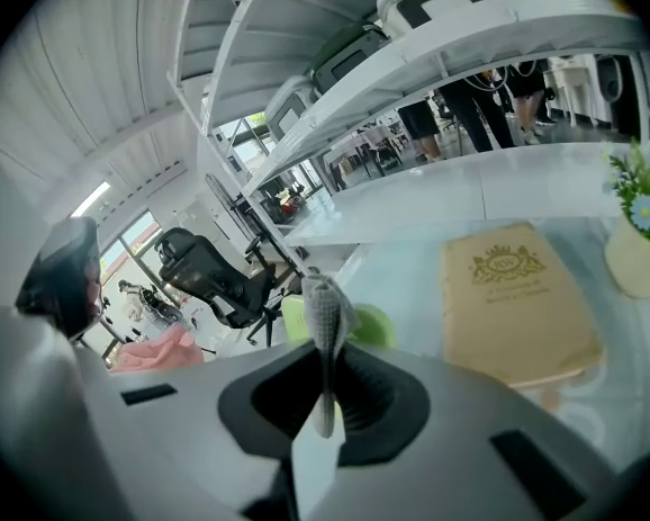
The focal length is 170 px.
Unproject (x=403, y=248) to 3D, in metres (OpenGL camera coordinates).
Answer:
(0.183, 0.028, -0.373)

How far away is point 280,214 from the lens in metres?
3.97

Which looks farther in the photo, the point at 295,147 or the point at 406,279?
the point at 295,147

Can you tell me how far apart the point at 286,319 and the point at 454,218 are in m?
0.42

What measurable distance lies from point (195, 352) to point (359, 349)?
1847mm

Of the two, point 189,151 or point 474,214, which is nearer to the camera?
point 474,214

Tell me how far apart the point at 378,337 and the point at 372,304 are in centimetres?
20.2

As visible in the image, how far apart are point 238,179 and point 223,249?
2.77 meters

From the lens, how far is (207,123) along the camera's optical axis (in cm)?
59.4

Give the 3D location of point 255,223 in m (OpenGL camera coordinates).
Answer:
(-0.689, 0.366, -1.590)

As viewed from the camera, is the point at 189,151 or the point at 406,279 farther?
the point at 189,151

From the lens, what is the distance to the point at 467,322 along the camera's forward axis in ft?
0.47

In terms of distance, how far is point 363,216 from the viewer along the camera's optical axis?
2.115 feet

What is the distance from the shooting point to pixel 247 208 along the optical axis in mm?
1477

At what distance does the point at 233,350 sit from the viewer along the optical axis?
1.60 m

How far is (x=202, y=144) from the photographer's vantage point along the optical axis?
2.94 m

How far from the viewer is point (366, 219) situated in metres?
0.61
